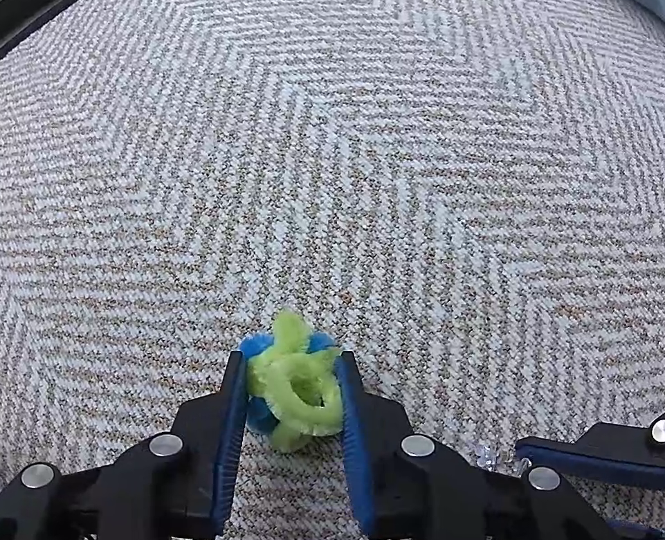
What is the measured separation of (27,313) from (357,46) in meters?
0.189

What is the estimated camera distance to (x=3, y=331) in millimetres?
137

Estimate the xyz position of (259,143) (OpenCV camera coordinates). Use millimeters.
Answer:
(-28, -51, 163)

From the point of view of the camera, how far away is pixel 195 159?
16.1cm

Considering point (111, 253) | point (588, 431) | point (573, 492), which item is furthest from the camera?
point (111, 253)

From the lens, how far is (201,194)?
0.513 feet

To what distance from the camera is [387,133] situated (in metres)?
0.164

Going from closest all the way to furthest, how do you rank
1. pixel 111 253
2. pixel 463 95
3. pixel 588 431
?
pixel 588 431 → pixel 111 253 → pixel 463 95

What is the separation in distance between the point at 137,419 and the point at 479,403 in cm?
11.6

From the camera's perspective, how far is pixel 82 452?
12.4 centimetres

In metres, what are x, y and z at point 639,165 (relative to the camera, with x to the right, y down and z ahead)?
(0.149, -0.048, 0.162)

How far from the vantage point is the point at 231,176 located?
0.158 metres

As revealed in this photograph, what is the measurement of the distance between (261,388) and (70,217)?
11.5 cm

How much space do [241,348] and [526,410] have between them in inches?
3.84

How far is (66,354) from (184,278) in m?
0.056

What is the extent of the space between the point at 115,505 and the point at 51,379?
102mm

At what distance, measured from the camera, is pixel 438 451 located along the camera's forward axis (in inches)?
3.09

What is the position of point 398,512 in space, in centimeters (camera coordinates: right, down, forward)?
(1.3, 4.3, 6.7)

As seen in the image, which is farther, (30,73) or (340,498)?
(30,73)

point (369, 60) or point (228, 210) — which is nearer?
point (228, 210)

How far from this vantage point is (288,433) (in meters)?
0.107

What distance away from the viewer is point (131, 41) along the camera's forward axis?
0.188m

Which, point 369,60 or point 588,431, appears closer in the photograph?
point 588,431
